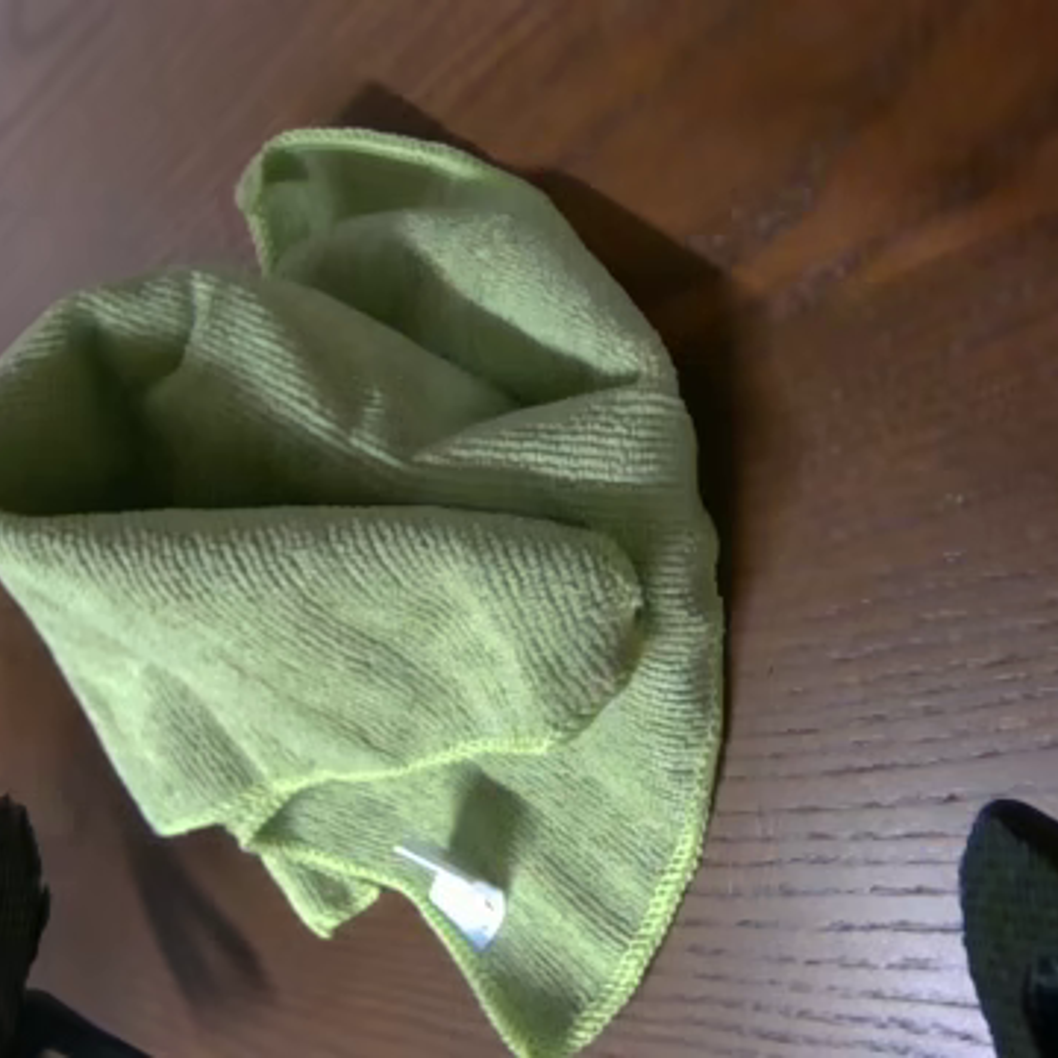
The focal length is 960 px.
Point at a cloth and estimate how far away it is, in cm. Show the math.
Position in the image: (310, 480)
Endpoints: (174, 275), (665, 927)
Size in pixels = √((665 − 174)² + (927 − 275)²) = 816 px
Physical size ≈ 16.3 cm
Depth = focal length × physical size / size in pixels = 960 × 16.3 / 816 = 19.2 cm
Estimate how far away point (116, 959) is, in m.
0.396
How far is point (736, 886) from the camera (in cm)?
18.0
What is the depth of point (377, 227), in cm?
20.5
